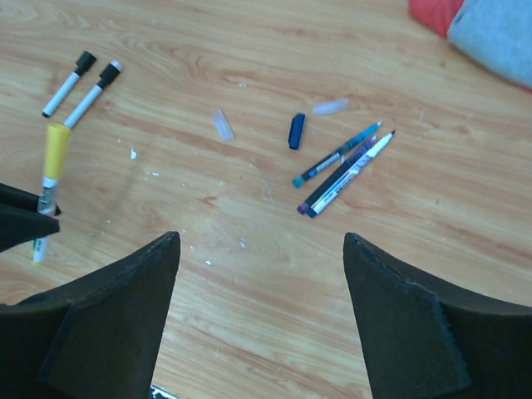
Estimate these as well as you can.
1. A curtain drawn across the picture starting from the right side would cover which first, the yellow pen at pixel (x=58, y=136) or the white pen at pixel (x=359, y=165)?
the white pen
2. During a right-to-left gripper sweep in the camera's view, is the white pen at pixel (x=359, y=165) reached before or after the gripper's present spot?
before
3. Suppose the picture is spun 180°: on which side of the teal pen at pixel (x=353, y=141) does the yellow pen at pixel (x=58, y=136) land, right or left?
right
